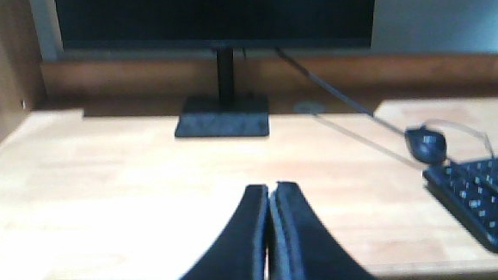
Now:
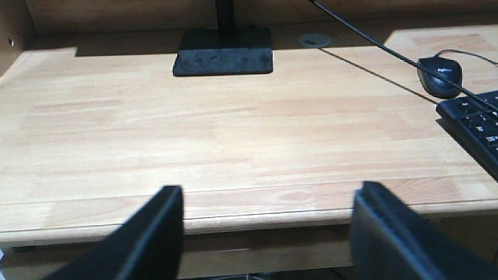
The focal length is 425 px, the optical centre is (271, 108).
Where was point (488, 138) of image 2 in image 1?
[471, 204]
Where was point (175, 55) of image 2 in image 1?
[177, 119]
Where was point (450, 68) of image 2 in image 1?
[435, 137]
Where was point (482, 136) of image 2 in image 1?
[466, 201]
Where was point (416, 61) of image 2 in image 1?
[404, 129]
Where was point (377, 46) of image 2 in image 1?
[366, 115]
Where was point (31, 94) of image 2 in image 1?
[38, 153]
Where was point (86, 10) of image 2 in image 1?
[96, 76]
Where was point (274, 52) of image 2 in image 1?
[271, 118]
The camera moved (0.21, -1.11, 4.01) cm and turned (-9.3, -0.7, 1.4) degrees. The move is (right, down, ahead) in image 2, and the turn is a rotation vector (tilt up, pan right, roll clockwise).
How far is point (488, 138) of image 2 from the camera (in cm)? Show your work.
Same point in image 1: (471, 204)
Lens distortion: small
Without the rotation = (471, 204) rotated by (9.3, 0.7, -1.4) degrees = (474, 129)
Parallax in x = 474 - 488 = -14 px
Pixels from centre = 474 - 271 = 203 px
Depth = (focal length * move right - pixels from centre * move ahead) / parallax = (425 * 0.21 - 203 * 4.01) / (-14) = (89.25 - 814.03) / (-14) = -724.78 / (-14) = 51.8 cm
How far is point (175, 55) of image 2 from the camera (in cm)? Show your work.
Same point in image 1: (177, 119)
Lens distortion: small
Without the rotation = (177, 119) rotated by (9.3, 0.7, -1.4) degrees = (181, 52)
Parallax in x = 181 - 175 = 6 px, too small to triangulate
Depth by eye: about 81.4 cm
